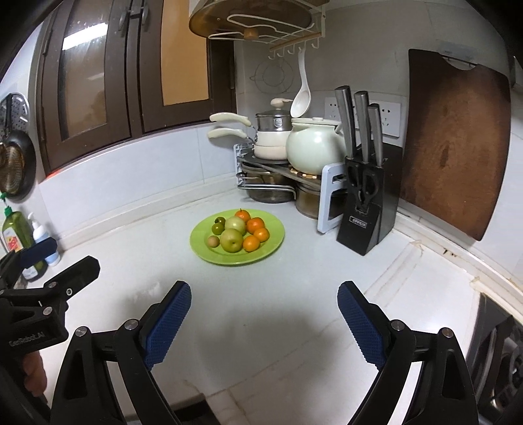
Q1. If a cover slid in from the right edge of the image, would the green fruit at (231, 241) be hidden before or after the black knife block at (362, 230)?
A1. after

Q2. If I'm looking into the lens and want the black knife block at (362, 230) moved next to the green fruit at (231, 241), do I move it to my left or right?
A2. right

